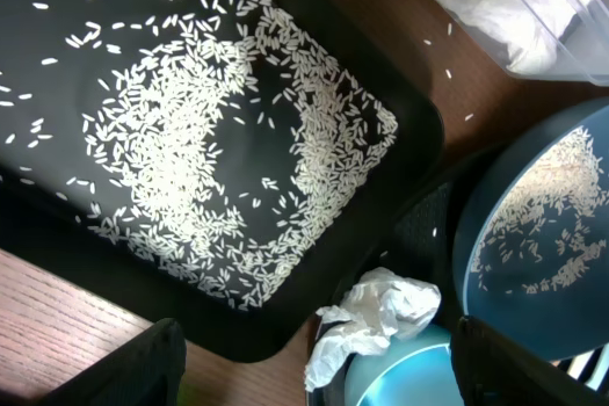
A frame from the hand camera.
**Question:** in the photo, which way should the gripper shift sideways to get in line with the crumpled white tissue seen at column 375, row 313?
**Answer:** right

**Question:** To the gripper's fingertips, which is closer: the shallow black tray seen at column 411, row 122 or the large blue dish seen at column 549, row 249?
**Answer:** the shallow black tray

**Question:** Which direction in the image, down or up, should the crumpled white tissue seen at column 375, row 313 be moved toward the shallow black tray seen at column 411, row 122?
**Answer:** up

